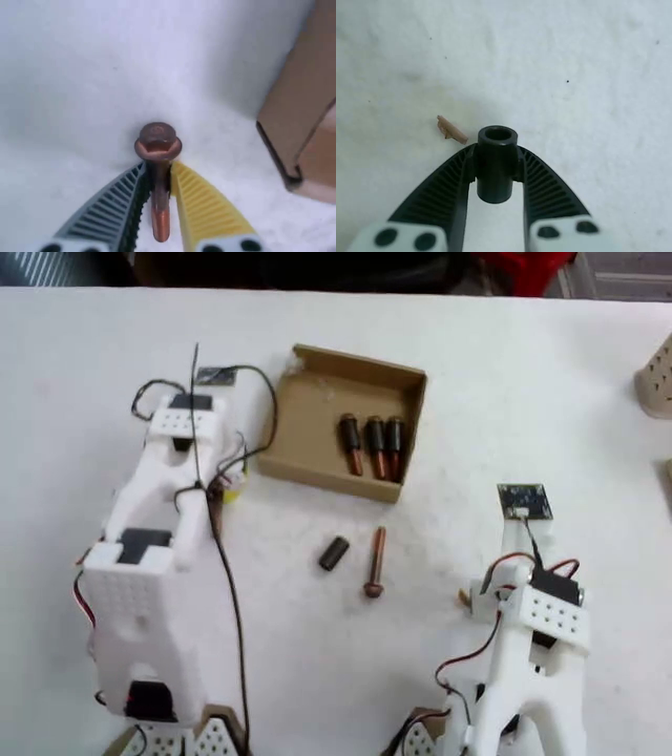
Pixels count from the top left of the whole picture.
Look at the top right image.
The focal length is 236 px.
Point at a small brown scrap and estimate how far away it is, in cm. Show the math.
Position in the image: (452, 130)
Opposite edges: (437, 121), (464, 144)
Span in the image = √((464 - 437)² + (144 - 121)²) = 35 px
Physical span ≈ 2.1 cm
Depth = focal length · physical span / span in the image = 236 · 2.1 / 35 = 14.2 cm
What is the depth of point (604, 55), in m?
0.13
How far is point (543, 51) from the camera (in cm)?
13.1
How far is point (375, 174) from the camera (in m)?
0.14
